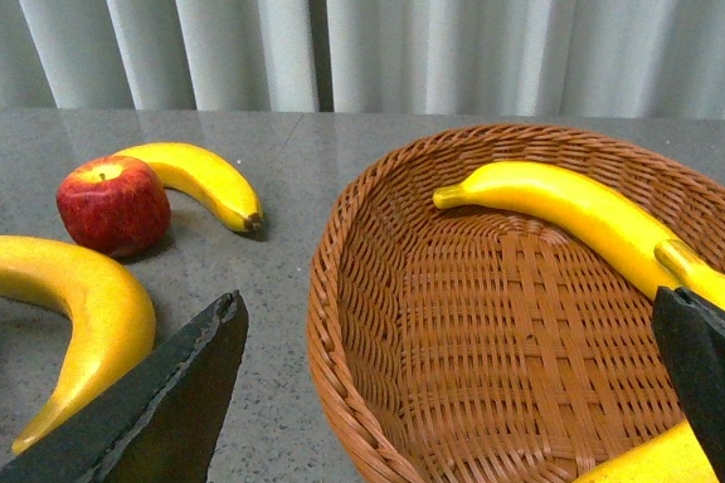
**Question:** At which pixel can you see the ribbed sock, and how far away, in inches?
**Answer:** I'd need a view that shows the ribbed sock, and this one doesn't.

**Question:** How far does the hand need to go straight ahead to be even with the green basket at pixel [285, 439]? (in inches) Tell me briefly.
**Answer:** I don't see any green basket in this image.

